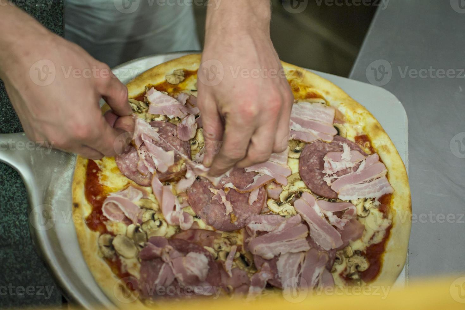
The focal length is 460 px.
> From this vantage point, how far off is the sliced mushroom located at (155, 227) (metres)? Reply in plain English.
The camera is 0.473 m from the sliced mushroom located at (155, 227).
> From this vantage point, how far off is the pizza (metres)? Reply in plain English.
The camera is 0.486 m from the pizza.
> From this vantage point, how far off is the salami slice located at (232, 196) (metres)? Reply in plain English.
The camera is 0.492 m from the salami slice located at (232, 196).
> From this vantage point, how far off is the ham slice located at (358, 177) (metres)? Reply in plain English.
The camera is 0.506 m from the ham slice located at (358, 177).
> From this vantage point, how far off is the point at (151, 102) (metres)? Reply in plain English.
The camera is 0.517 m from the point at (151, 102).
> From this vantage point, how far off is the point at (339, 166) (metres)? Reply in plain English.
The camera is 0.508 m from the point at (339, 166).
